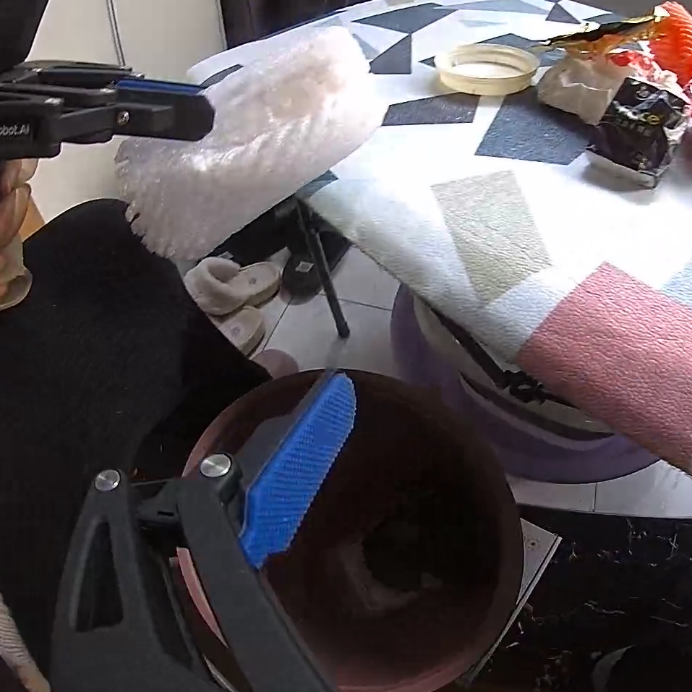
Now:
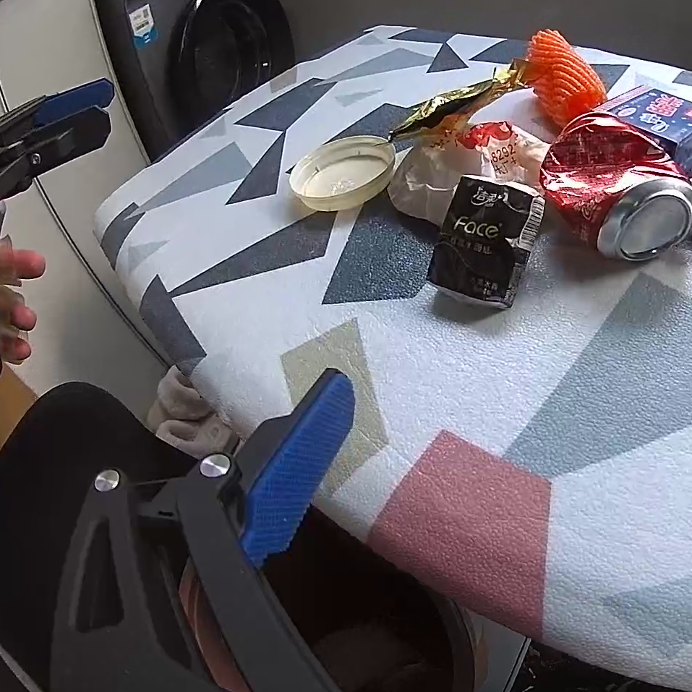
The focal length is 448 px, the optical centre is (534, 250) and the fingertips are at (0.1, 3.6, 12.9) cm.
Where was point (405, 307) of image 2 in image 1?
[559, 170]
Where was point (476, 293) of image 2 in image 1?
[633, 165]
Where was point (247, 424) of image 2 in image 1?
[385, 239]
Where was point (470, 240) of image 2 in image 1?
[633, 123]
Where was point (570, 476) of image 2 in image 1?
out of view
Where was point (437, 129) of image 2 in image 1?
[592, 45]
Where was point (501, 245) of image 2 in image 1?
[658, 133]
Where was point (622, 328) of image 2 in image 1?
out of view
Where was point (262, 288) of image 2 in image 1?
[406, 136]
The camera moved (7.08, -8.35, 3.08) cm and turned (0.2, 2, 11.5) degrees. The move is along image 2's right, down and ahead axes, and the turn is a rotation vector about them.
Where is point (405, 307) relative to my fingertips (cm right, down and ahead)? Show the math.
Match in image 1: (559, 170)
Lens distortion: small
With the camera's turn undone = (559, 170) rotated by (-0.2, -2, -11.5) degrees = (527, 170)
Disparity in y = 170 − 307 = -137 px
Pixels from centre = 170 − 250 = -80 px
Depth = (focal length × move down − pixels from centre × move ahead) ÷ disparity = (448 × (-8.35) − (-80) × 3.08) ÷ (-137) = (-3740.8 − (-246.4)) ÷ (-137) = -3494.4 ÷ (-137) = 25.5 cm
Right of the camera ≈ -7.6 cm
Down from the camera ≈ 3.4 cm
From the fingertips = (right, down, depth) − fingertips = (-7.6, 3.4, 25.5) − (0.1, 3.6, 12.9) = (-7.7, -0.2, 12.6) cm
Between the fingers? no
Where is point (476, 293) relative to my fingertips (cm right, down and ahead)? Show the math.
Match in image 1: (633, 165)
Lens distortion: small
With the camera's turn undone = (633, 165) rotated by (-0.2, -2, -11.5) degrees = (598, 151)
Disparity in y = 151 − 293 = -142 px
Pixels from centre = 151 − 250 = -99 px
Depth = (focal length × move down − pixels from centre × move ahead) ÷ disparity = (448 × (-8.35) − (-99) × 3.08) ÷ (-142) = (-3740.8 − (-304.92)) ÷ (-142) = -3435.88 ÷ (-142) = 24.2 cm
Right of the camera = (x − centre x) × depth ÷ focal length = (476 − 534) × 24.2 ÷ 448 = -3.1 cm
Down from the camera = (y − centre y) × depth ÷ focal length = (293 − 250) × 24.2 ÷ 448 = 2.3 cm
From the fingertips = (right, down, depth) − fingertips = (-3.1, 2.3, 24.2) − (0.1, 3.6, 12.9) = (-3.2, -1.3, 11.3) cm
Between the fingers? no
